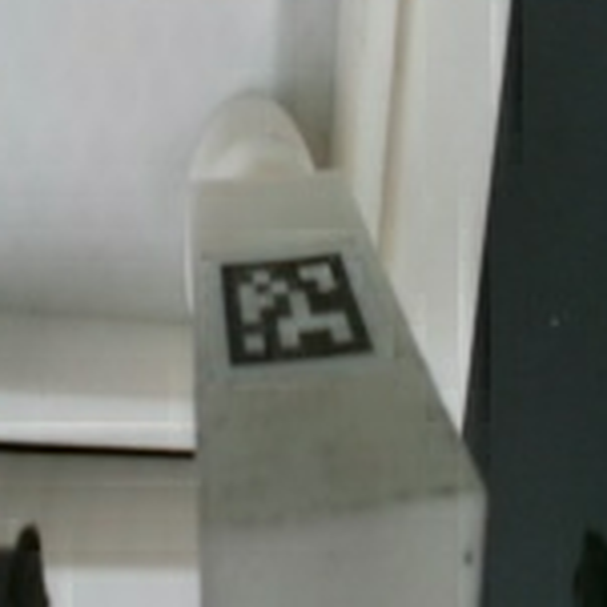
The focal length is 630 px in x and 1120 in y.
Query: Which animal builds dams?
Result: The beaver.
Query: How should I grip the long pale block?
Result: Across its two long sides.
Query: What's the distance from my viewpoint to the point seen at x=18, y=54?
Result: 14.9 centimeters
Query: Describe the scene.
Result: A long, pale, box-shaped piece fills the middle of the view, with a black-and-white square marker stuck on top and a rounded white shape at its far end. White surfaces and ledges lie around it, and a dark area runs down the right side. Dark tips show at the bottom corners, and the picture is rather blurry.
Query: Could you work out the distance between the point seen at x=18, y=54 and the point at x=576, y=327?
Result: 15.9 centimeters
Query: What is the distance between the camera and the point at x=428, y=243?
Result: 14.8 centimeters
